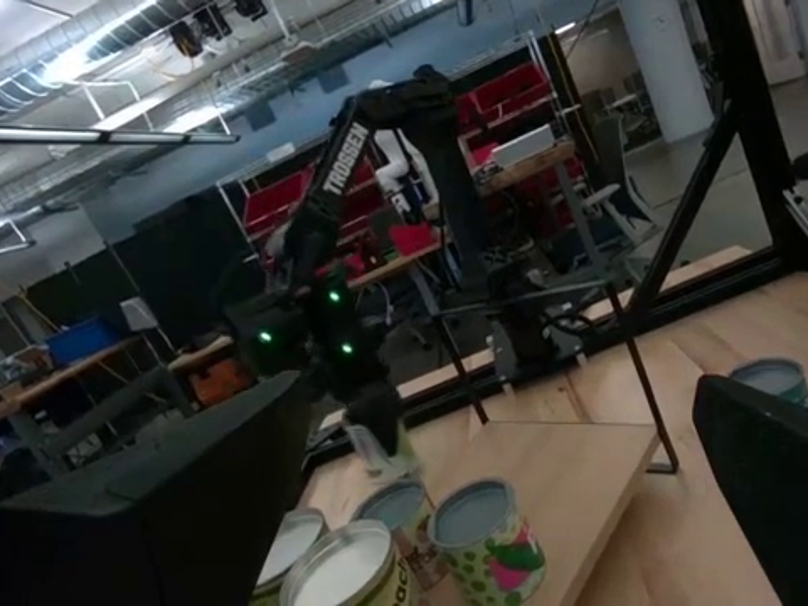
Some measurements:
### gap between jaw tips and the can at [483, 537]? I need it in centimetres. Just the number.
27.1

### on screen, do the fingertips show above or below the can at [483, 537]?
above

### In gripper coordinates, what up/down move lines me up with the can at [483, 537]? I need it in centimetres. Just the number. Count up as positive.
-20.2

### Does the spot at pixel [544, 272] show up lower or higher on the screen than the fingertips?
higher

